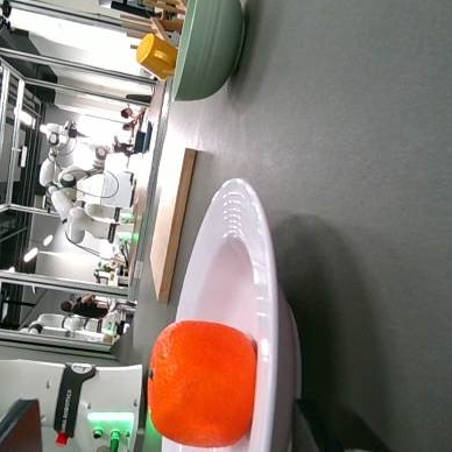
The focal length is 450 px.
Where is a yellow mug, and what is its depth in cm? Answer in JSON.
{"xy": [155, 54], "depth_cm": 89.5}
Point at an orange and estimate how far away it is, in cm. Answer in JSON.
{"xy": [202, 366], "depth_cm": 22.8}
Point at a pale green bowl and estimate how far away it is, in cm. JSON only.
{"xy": [214, 26], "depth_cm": 41.7}
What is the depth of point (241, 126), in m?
0.399
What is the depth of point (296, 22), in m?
0.292
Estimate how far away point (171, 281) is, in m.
0.690
